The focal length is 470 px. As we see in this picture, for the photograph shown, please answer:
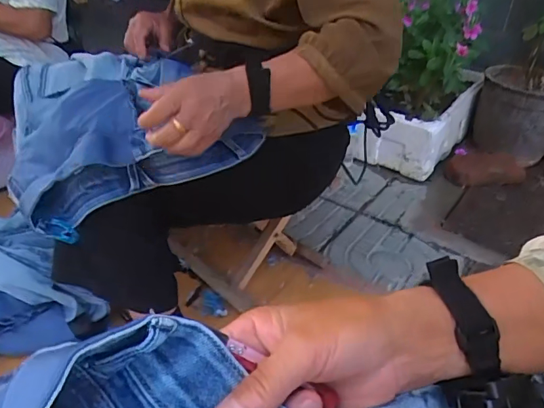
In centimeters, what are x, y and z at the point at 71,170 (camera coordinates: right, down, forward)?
(-24.1, -4.1, 56.4)

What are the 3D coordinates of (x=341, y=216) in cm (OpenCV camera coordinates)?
(18.4, 3.4, 124.5)

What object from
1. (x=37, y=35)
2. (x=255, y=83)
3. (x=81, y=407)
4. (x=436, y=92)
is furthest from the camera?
(x=436, y=92)

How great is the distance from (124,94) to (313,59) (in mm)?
279

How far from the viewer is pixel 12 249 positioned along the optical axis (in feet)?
2.745

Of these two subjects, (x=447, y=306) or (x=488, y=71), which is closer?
(x=447, y=306)

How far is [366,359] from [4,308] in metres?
0.816

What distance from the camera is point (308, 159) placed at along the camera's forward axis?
2.520 feet

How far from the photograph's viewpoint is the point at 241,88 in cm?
55.8

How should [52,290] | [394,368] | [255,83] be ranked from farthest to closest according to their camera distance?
[52,290]
[255,83]
[394,368]

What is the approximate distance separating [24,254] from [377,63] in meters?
0.681

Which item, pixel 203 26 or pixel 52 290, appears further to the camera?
pixel 52 290

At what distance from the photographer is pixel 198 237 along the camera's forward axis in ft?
3.446

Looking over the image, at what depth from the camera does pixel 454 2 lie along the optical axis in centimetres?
150.6

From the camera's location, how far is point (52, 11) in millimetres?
1238

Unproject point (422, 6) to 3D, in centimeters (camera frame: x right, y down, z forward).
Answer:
(42.9, -56.5, 133.0)

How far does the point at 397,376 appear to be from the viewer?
0.257 meters

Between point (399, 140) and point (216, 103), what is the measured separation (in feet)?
3.115

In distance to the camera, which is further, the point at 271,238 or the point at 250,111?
the point at 271,238

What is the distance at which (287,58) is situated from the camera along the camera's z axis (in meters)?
0.565

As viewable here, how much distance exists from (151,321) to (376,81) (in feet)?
1.553

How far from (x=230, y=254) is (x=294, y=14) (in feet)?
1.892

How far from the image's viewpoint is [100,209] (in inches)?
24.73
